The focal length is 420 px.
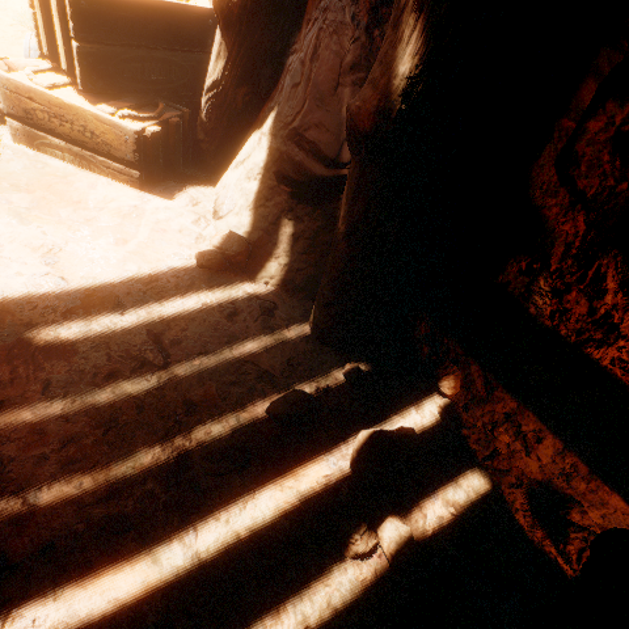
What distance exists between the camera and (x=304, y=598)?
1595 millimetres

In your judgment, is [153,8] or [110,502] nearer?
[110,502]

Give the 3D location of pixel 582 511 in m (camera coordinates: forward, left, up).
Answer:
(2.07, -1.46, -1.07)

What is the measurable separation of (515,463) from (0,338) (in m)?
2.80

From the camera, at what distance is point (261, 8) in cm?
274

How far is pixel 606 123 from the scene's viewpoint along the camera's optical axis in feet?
5.41

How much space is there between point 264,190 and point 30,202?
152 cm

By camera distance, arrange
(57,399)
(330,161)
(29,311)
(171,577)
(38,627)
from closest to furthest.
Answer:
(38,627) → (171,577) → (57,399) → (29,311) → (330,161)

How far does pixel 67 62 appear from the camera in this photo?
3.18 meters

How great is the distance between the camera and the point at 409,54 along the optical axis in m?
1.66

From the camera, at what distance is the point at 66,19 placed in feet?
9.98

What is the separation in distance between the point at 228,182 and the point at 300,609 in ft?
9.60

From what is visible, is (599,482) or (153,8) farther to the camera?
(153,8)

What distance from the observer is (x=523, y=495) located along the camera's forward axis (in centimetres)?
216

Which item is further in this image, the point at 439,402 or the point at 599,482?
the point at 439,402

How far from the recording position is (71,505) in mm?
1694

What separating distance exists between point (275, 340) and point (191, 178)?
1838 millimetres

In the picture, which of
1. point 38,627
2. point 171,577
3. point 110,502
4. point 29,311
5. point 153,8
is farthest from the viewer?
point 153,8

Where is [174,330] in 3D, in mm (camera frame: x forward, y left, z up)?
(2459, 778, -105)

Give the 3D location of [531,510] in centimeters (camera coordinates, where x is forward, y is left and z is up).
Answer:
(212, -120, -108)

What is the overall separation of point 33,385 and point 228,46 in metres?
2.40

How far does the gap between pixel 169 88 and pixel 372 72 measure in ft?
7.74

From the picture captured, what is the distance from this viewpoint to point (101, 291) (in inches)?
100
